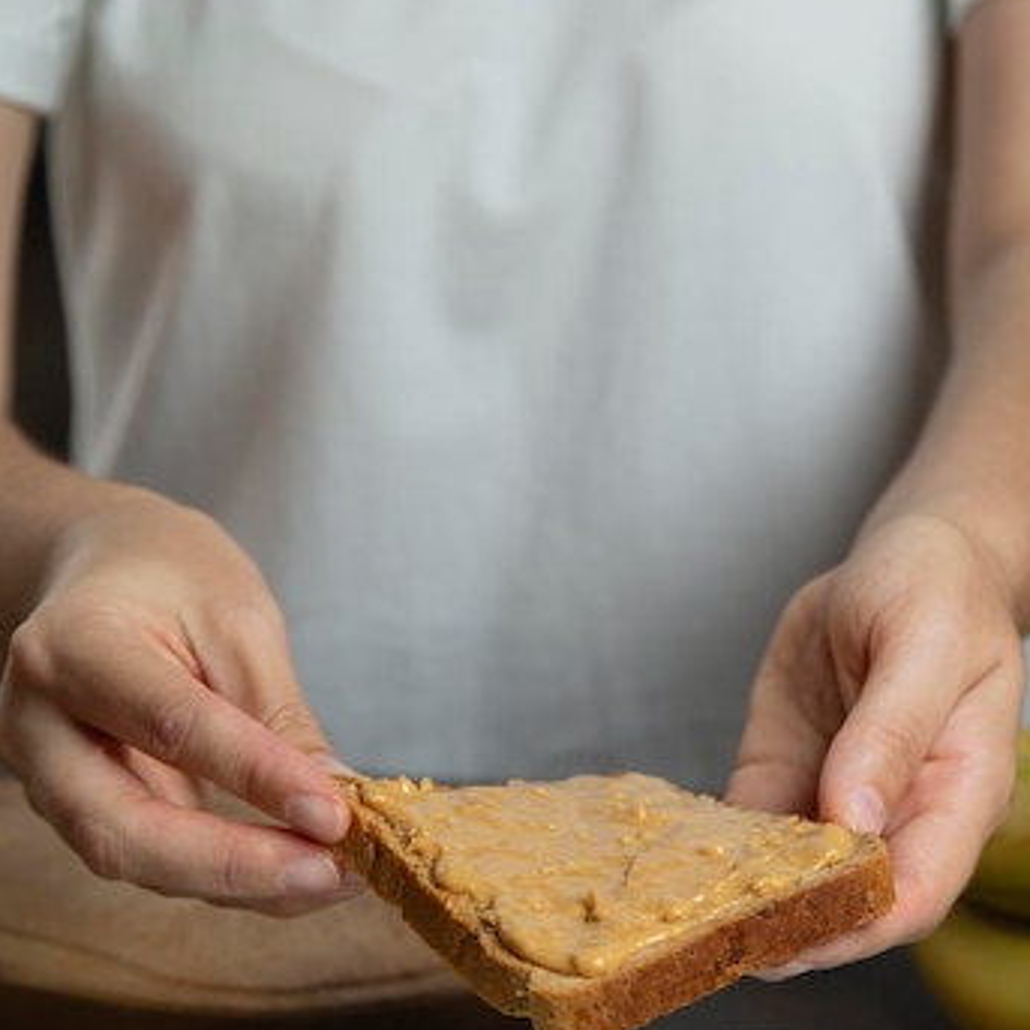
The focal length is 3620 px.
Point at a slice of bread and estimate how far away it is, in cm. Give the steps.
Position in the image: (608, 887)
Edge pixels: (343, 863), (884, 911)
Size in pixels = sqrt((884 - 343)**2 + (911 - 863)**2) = 543 px
Physical size ~ 13.5 cm
Distance from the camera = focal length * physical size / size in pixels = 3620 * 13.5 / 543 = 90.0 cm
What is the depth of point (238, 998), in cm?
97.5
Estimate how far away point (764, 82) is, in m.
1.268
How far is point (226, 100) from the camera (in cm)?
128.5
